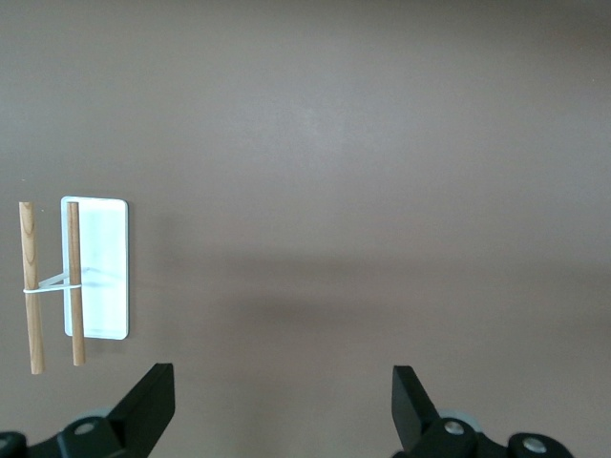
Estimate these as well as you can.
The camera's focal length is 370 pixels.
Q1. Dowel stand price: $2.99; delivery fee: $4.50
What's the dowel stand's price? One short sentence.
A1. The dowel stand costs $2.99.

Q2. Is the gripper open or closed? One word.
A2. Open

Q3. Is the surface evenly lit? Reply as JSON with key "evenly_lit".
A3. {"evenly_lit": false}

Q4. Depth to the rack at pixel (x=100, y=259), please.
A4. The depth of the rack at pixel (x=100, y=259) is 60.9cm.

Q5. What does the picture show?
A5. A small white item with two wooden rods sits on a plain grey-brown surface, with two black gripper fingers at the bottom edge.

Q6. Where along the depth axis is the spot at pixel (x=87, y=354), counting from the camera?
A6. The camera depth at the spot at pixel (x=87, y=354) is 63.8cm.

